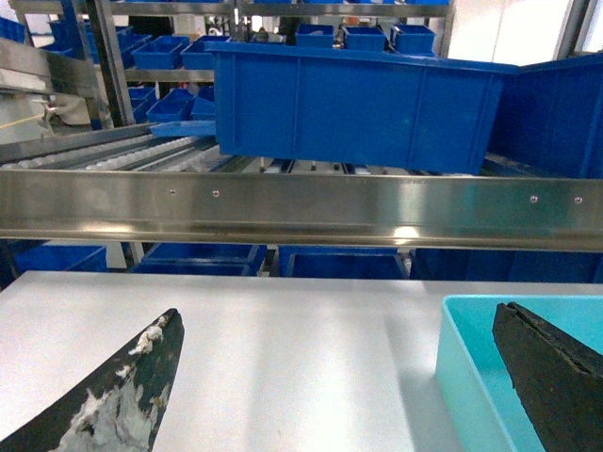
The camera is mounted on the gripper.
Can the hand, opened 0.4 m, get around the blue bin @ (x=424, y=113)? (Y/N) Y
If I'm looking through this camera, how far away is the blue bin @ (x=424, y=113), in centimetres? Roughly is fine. 61
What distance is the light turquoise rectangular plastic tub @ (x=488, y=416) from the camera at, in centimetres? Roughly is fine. 28
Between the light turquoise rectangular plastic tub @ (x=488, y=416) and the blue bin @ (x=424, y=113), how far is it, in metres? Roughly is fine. 0.47
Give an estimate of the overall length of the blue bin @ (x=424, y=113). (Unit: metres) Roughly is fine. 0.44
